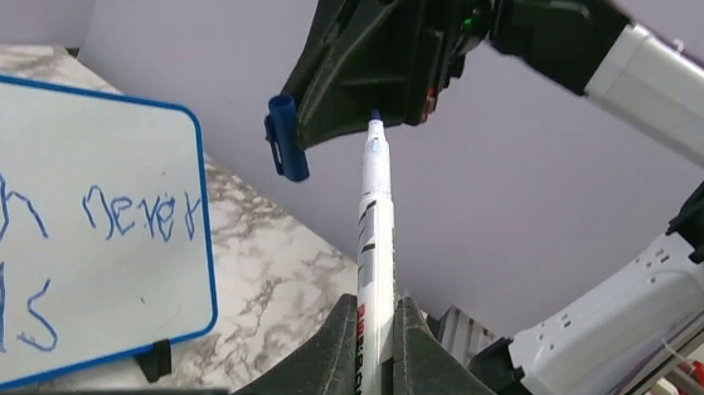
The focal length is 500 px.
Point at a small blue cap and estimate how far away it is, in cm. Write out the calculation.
Location: (281, 121)
Edges: (276, 97), (293, 180)
Span in the image = sqrt((293 - 276)**2 + (180 - 97)**2) = 85 px
Actual span ~ 3.6 cm
Distance from the camera = focal length * actual span / span in the image = 500 * 3.6 / 85 = 21.2 cm
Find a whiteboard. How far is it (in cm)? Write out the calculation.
Location: (105, 276)
Edges: (106, 93), (106, 360)
Span in the image = 360 - 93 = 267 px
Actual span ~ 21.0 cm
Distance from the camera = focal length * actual span / span in the image = 500 * 21.0 / 267 = 39.3 cm
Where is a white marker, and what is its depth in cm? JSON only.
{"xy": [377, 213], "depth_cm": 13.7}
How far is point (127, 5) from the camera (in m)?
0.76
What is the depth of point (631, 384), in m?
0.69
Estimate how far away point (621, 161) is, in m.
0.68
